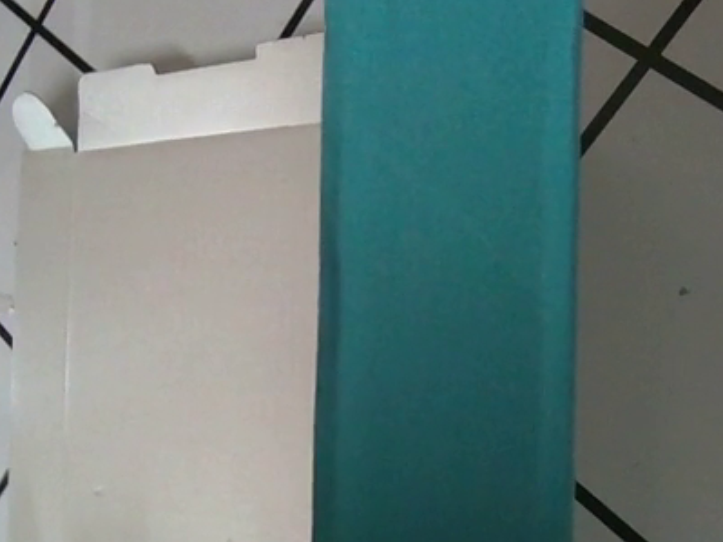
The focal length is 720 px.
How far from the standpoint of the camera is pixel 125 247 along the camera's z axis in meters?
0.254

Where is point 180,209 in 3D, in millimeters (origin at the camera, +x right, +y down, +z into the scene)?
(-61, -20, 245)

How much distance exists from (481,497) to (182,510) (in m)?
0.190

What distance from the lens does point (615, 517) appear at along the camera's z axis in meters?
0.179

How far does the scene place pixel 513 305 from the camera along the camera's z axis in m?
0.068

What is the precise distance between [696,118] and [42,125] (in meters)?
0.221

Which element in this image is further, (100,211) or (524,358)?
(100,211)

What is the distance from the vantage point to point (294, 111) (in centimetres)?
23.1

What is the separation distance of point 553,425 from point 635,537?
0.132m

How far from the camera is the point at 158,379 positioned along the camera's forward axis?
0.242 meters

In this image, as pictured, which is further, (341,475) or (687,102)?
(687,102)

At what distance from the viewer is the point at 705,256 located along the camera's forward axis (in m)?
0.178

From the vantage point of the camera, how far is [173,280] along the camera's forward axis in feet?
0.800

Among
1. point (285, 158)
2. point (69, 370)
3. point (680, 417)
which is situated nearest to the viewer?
point (680, 417)

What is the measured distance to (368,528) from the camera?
2.75 inches

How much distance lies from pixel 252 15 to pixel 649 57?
0.126 m

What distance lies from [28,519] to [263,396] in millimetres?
113

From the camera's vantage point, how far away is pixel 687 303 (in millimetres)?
178

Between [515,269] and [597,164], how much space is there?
0.441 ft

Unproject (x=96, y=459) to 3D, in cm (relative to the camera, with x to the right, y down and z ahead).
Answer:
(-9.4, 6.7, 25.0)

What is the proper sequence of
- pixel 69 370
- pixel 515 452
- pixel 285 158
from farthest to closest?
pixel 69 370, pixel 285 158, pixel 515 452

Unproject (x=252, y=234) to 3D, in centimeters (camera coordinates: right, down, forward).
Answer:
(-3.5, -1.1, 23.3)

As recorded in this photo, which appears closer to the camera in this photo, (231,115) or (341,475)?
(341,475)
